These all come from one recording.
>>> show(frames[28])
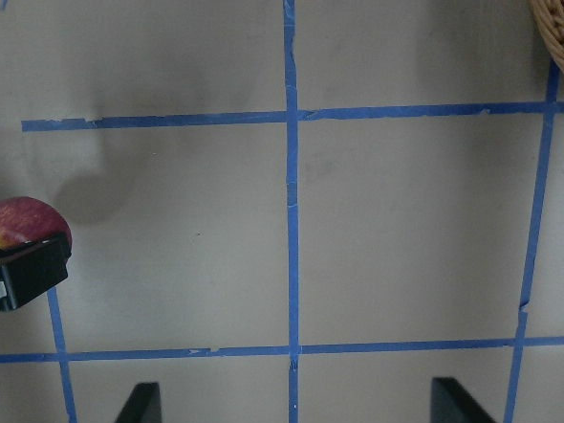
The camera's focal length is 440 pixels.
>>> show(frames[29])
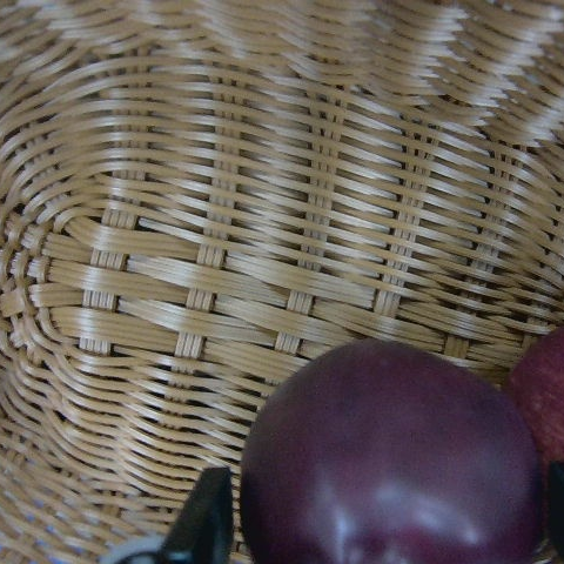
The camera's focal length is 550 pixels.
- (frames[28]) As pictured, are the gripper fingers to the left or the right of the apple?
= right
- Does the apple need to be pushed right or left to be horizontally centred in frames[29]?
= left
